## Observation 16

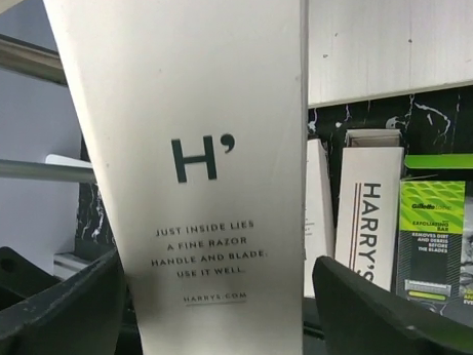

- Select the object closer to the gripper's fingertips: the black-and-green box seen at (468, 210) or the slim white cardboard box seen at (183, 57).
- the slim white cardboard box
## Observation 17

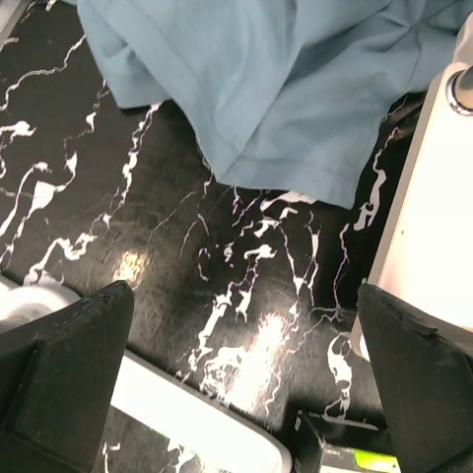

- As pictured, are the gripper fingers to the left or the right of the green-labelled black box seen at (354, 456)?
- left
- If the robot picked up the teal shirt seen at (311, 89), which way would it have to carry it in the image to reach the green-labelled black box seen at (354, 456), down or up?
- down
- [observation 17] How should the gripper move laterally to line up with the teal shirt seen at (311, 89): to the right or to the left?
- right
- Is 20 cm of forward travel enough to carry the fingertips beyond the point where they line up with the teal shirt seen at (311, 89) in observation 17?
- yes
